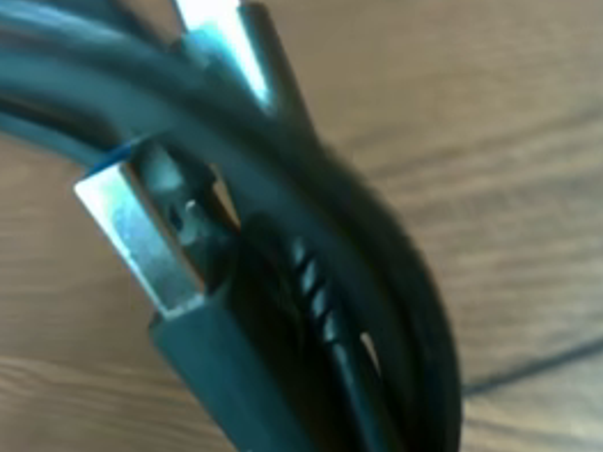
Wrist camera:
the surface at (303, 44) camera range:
14.9 inches
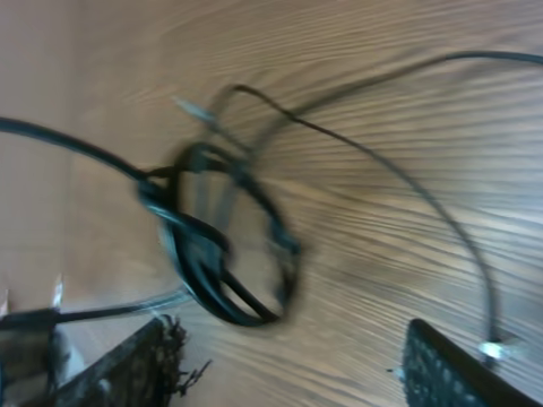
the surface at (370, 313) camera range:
12.0 inches
